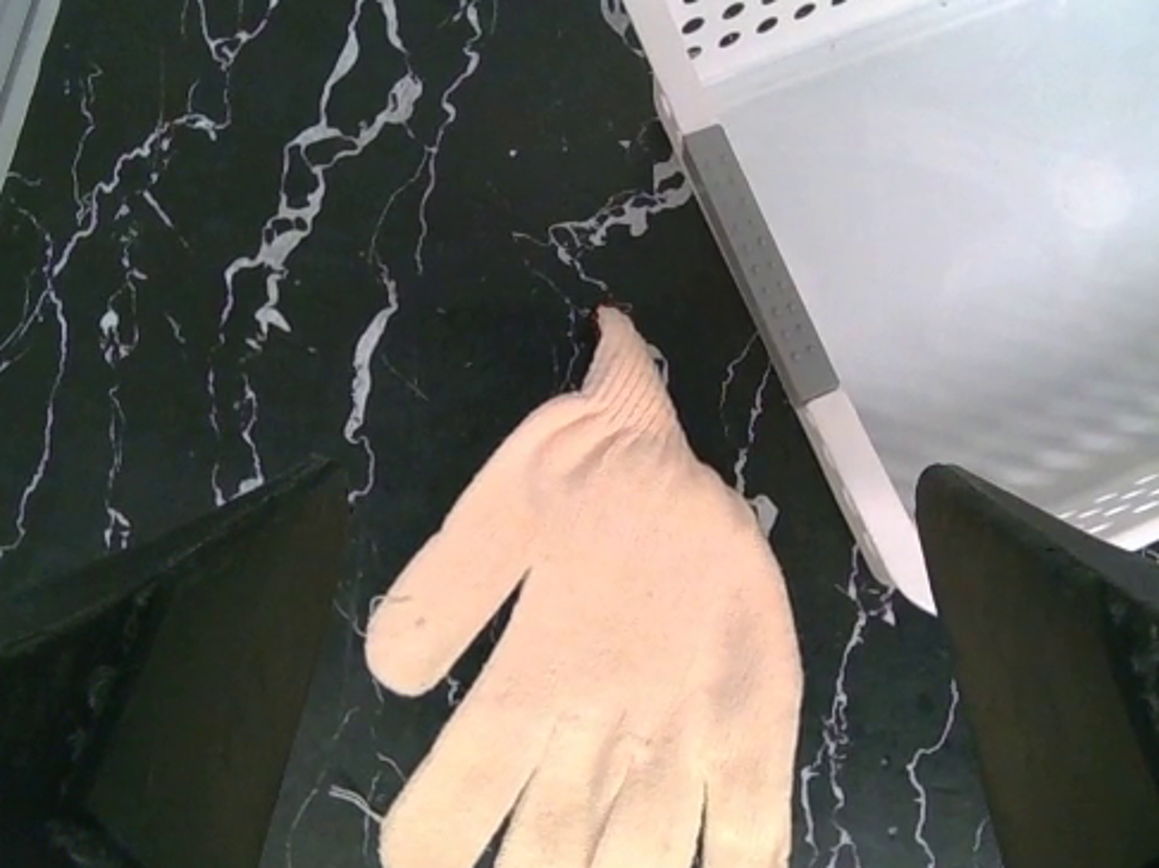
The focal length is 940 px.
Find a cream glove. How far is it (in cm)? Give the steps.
Pixel: (623, 723)
Edge pixels: (373, 620), (790, 620)
Size in pixels = 790 − 373 = 417 px
Actual size ≈ 13.2 cm
Distance = focal length × actual size ÷ size in pixels = 940 × 13.2 ÷ 417 = 29.8 cm
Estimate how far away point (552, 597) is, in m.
0.297
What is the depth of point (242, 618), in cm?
11.1
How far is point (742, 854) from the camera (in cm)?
28.0
